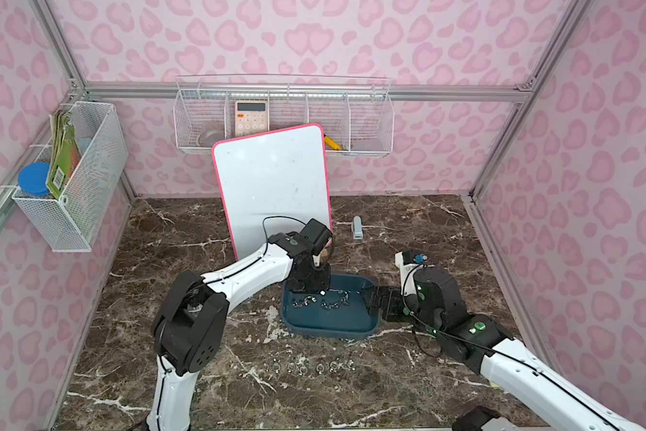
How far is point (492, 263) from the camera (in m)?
1.071
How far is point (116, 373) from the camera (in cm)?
86.5
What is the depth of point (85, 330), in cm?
98.3
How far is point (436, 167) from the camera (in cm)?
118.9
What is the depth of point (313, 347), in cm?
89.6
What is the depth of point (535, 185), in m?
1.002
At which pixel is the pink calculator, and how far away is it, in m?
(251, 115), 0.962 m
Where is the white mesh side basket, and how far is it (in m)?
(89, 151), 0.793 m
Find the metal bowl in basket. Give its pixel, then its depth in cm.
(209, 137), 94.8 cm
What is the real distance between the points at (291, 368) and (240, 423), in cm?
16.1
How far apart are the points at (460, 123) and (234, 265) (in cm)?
85.2
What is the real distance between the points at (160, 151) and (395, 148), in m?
0.745
